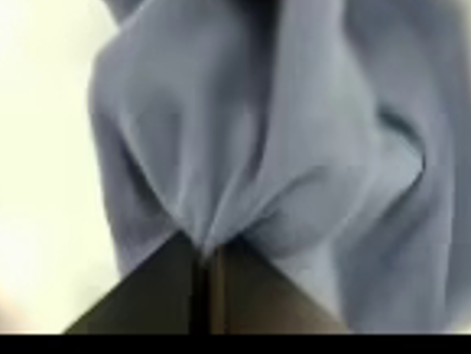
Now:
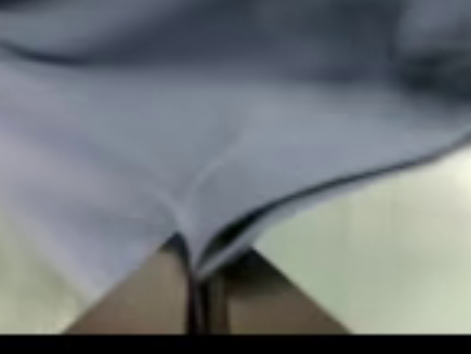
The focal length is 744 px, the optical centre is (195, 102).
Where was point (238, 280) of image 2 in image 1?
on the gripper
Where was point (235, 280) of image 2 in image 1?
on the gripper
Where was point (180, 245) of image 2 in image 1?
on the gripper
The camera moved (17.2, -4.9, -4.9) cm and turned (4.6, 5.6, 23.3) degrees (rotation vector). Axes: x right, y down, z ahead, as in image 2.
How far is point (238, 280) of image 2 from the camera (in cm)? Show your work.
In image 1: it moves with the camera, so can't triangulate
Depth by eye ≈ 15.6 cm
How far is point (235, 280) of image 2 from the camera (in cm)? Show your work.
In image 1: it moves with the camera, so can't triangulate
Depth by eye ≈ 15.7 cm
